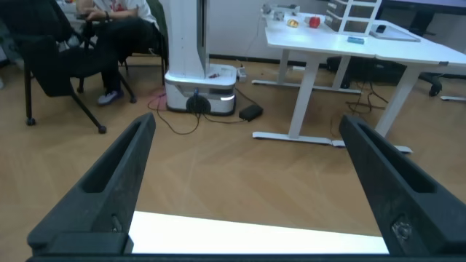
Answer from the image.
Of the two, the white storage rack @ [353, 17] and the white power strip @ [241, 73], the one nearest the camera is the white storage rack.
